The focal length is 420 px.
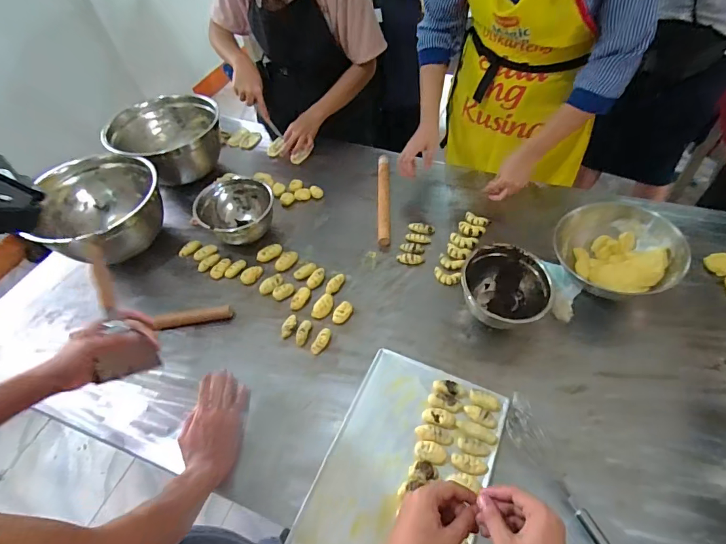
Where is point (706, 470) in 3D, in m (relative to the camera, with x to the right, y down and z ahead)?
(0.568, 0.328, 0.644)

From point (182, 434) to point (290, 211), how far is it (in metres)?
0.560

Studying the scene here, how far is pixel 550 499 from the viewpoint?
2.115 ft

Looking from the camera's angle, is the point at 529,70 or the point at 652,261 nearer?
the point at 652,261

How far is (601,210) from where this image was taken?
2.716ft

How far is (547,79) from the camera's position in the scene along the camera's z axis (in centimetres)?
89.8

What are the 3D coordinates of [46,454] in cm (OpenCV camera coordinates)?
(-111.6, 65.0, 157.8)

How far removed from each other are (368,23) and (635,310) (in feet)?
3.123

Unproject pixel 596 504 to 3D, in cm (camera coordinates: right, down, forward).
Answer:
(36.7, 36.4, 62.5)

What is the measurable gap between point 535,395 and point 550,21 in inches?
28.08

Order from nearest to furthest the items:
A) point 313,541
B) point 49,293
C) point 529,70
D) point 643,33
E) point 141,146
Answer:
point 313,541
point 643,33
point 529,70
point 49,293
point 141,146

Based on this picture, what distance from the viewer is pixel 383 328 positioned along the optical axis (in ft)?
2.766

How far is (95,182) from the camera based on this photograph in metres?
0.979

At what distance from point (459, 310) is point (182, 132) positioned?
0.904 m

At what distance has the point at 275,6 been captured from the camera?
108.8cm

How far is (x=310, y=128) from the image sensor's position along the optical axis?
3.884 feet

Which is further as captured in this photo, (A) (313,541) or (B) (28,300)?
(B) (28,300)

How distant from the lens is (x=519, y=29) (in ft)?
2.617

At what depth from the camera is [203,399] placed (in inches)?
29.80

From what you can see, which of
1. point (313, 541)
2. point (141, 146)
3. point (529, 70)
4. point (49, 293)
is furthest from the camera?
point (141, 146)

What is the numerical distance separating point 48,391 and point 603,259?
3.289 ft

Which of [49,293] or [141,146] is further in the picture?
[141,146]

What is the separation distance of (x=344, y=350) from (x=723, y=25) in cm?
136.3
